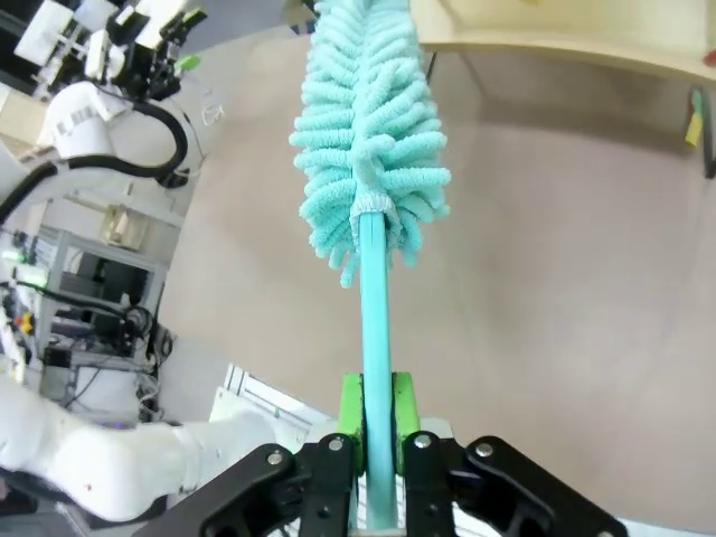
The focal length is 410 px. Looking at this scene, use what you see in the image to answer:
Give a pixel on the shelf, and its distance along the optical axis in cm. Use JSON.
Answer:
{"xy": [561, 29], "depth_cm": 27.5}

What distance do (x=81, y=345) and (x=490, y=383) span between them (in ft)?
6.79

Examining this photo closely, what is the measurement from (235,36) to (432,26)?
2700mm

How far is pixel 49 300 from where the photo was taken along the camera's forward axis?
145.9 cm

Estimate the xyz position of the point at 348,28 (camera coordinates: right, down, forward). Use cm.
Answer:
(-0.3, -11.8, 16.6)

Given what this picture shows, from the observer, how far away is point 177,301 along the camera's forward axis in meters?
0.68

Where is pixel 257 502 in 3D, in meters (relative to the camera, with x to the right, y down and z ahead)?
(-0.025, 0.058, 0.090)

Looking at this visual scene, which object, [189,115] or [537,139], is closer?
[537,139]

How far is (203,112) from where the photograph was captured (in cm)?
224.4

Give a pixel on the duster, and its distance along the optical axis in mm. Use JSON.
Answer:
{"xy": [369, 145], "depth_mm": 138}

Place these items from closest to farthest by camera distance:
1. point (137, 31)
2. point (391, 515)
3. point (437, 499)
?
point (437, 499)
point (391, 515)
point (137, 31)

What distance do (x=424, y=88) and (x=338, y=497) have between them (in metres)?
0.15

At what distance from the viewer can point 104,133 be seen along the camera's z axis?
541 mm

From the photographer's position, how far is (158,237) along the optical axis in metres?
2.19

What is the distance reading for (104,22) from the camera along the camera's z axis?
10.590ft

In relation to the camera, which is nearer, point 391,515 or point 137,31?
point 391,515

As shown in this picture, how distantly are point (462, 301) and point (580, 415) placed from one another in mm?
181

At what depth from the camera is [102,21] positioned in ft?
10.52

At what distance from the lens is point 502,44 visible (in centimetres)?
29.9
